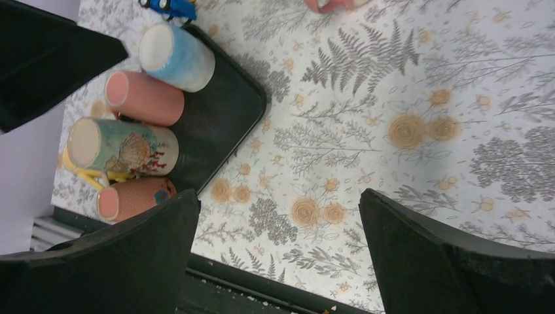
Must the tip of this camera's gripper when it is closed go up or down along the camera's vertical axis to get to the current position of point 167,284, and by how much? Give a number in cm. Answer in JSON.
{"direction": "down", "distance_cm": 3.0}

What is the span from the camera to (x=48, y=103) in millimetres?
163

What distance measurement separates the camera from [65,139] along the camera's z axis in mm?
645

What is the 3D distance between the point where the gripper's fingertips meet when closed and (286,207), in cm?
27.1

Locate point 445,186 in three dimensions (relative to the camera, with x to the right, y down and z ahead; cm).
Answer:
(19.7, 3.2, 33.5)

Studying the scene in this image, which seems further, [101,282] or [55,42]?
[55,42]

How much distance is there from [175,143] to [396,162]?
1.193 ft

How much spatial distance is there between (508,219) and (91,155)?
1.716 ft

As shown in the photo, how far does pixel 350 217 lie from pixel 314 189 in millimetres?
62

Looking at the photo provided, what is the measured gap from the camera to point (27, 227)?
66.6 cm

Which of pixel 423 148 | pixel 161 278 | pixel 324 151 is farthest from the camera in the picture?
pixel 324 151

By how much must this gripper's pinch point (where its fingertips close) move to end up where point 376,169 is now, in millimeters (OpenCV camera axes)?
(126, -7, 218)

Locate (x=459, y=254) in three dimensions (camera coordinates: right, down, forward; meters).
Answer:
(0.042, 0.022, 0.066)

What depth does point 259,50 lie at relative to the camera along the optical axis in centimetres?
45.0

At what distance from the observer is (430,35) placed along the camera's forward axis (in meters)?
0.35

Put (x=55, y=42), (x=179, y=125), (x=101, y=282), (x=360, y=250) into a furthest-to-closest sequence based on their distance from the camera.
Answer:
(x=179, y=125) > (x=360, y=250) > (x=55, y=42) > (x=101, y=282)

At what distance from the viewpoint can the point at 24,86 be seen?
6.01 inches

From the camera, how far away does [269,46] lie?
443 mm

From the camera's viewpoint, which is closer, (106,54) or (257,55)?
(106,54)

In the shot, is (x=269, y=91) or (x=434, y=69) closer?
(x=434, y=69)

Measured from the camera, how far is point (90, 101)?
616 millimetres

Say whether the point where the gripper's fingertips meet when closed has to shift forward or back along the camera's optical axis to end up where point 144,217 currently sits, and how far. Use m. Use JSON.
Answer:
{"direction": "back", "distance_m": 0.048}

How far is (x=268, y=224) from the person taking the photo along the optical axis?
0.43 m

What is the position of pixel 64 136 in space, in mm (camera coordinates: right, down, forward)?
(-501, -56, 649)

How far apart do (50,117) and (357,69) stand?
72.1 centimetres

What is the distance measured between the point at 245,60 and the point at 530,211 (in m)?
0.42

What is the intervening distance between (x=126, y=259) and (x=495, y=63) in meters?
0.40
